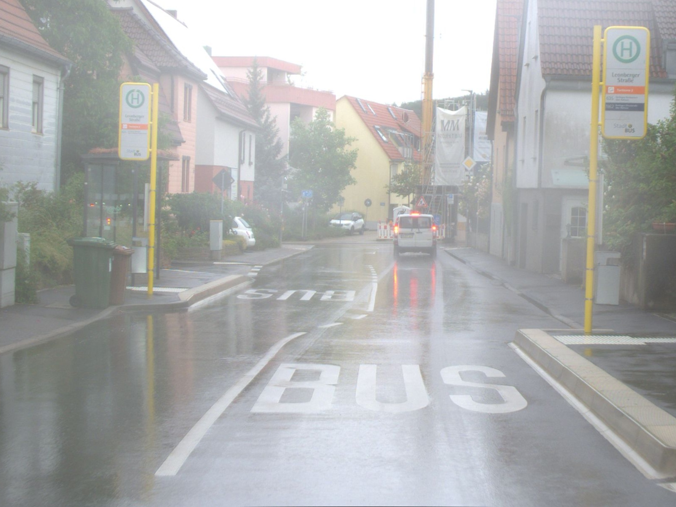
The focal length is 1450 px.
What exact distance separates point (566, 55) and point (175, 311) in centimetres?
1884

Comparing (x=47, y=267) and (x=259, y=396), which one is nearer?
(x=259, y=396)

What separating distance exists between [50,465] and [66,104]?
26.2m

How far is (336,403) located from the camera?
1232 centimetres

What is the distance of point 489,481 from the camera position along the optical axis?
8440 millimetres

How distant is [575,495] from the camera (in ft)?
27.0

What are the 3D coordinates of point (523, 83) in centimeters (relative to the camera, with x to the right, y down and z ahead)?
(688, -629, 5364)

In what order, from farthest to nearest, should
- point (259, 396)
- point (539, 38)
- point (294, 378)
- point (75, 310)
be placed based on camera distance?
1. point (539, 38)
2. point (75, 310)
3. point (294, 378)
4. point (259, 396)

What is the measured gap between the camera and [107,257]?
73.6 feet

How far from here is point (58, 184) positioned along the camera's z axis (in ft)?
110

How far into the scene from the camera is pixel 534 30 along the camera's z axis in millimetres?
47261

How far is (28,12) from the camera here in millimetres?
33316

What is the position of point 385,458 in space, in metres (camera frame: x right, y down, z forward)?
(0.28, 1.18, 8.44)

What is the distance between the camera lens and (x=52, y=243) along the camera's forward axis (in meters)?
25.7

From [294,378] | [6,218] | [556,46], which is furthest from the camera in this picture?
[556,46]

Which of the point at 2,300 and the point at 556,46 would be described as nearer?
the point at 2,300

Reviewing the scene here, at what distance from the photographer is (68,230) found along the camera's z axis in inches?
1030

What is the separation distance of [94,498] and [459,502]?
2.10 metres

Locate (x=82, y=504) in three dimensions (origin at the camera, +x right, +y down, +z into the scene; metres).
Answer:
(-1.36, 1.33, 7.73)

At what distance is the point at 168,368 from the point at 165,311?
227 cm

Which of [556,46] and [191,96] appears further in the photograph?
[191,96]

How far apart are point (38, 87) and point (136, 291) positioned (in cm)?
978

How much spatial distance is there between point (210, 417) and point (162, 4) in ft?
183
